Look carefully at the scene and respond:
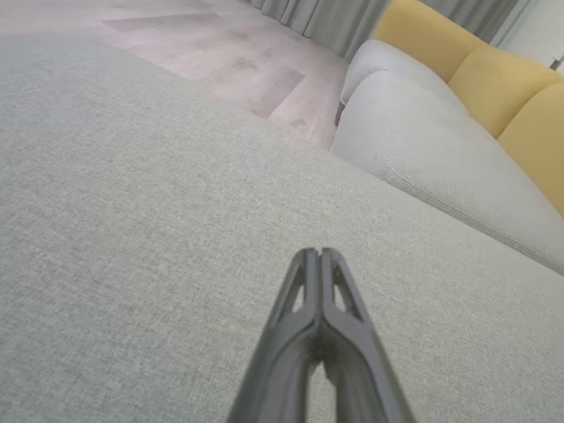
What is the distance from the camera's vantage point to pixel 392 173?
65.5 cm

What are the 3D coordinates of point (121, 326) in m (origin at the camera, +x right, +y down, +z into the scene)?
(-0.071, 0.052, 0.180)

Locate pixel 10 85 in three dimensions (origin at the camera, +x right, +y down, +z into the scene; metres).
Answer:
(-0.195, -0.091, 0.300)

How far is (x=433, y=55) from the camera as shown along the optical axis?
2.55 m

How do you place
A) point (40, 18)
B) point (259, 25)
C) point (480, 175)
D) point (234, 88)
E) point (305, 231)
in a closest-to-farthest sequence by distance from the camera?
point (305, 231) → point (480, 175) → point (40, 18) → point (234, 88) → point (259, 25)

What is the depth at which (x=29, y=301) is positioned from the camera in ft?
0.57

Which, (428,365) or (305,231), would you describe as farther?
(305,231)

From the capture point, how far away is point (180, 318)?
0.19m

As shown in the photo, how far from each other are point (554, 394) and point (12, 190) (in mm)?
366

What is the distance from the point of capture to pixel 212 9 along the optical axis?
264.2 cm

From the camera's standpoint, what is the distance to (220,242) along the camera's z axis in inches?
9.62

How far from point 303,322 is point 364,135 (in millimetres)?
822

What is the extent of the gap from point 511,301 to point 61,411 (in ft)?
1.13

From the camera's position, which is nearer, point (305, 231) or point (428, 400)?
point (428, 400)

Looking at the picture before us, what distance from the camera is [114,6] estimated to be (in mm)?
1781

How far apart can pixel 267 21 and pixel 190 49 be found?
1658 mm

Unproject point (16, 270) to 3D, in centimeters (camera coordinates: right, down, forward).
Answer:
(-11.8, 2.6, 18.2)

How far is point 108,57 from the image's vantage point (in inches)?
16.52

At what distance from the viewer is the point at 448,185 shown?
0.67m

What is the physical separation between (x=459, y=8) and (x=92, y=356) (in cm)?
377.4

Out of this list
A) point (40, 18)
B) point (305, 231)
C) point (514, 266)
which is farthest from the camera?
point (40, 18)

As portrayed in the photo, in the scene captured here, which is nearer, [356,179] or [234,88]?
[356,179]

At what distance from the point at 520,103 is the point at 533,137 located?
308 mm
